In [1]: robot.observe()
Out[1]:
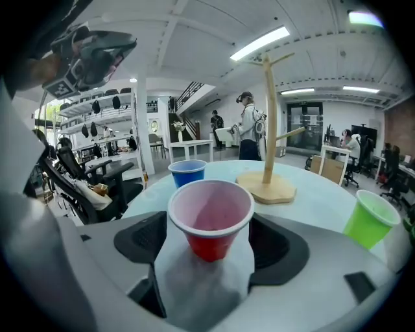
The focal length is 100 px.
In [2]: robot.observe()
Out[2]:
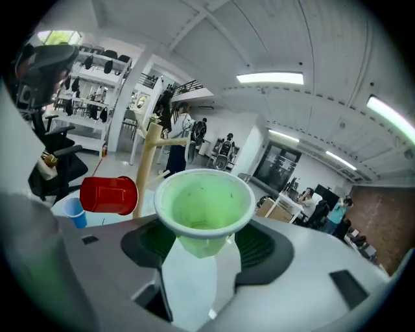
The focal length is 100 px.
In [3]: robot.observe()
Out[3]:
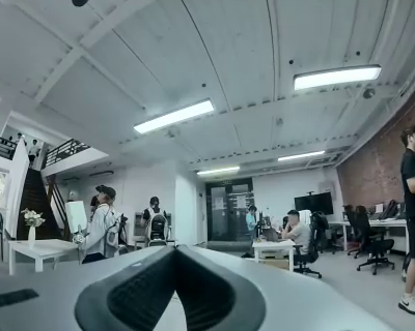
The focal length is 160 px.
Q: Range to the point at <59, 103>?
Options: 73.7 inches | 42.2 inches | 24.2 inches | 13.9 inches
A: 73.7 inches
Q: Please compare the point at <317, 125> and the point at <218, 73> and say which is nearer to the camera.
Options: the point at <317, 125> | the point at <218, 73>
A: the point at <218, 73>
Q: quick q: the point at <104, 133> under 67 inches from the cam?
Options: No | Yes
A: No
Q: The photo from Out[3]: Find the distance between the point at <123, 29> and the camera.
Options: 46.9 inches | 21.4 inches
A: 46.9 inches
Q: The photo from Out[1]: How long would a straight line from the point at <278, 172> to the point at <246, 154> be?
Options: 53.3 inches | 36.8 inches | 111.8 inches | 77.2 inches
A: 53.3 inches
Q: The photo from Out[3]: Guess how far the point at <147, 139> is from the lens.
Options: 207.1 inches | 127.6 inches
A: 127.6 inches
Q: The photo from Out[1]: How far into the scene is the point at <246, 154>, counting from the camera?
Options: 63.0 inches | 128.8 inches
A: 63.0 inches
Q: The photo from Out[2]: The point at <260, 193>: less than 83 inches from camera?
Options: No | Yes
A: No
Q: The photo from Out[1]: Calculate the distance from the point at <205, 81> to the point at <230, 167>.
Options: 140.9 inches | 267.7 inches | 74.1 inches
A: 140.9 inches
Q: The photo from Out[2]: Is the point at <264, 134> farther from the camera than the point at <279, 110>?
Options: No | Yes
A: Yes
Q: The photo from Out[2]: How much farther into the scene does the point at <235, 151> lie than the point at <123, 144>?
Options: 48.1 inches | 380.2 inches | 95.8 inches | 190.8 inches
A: 48.1 inches
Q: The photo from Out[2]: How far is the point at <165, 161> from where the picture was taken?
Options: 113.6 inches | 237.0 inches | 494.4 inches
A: 113.6 inches
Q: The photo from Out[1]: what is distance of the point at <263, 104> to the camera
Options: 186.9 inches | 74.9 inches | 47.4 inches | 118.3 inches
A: 118.3 inches
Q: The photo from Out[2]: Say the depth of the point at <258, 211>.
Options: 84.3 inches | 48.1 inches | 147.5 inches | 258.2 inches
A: 84.3 inches
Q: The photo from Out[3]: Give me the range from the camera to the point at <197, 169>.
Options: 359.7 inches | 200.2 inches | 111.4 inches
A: 200.2 inches
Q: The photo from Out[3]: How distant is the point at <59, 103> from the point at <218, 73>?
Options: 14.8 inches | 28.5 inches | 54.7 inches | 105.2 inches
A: 105.2 inches
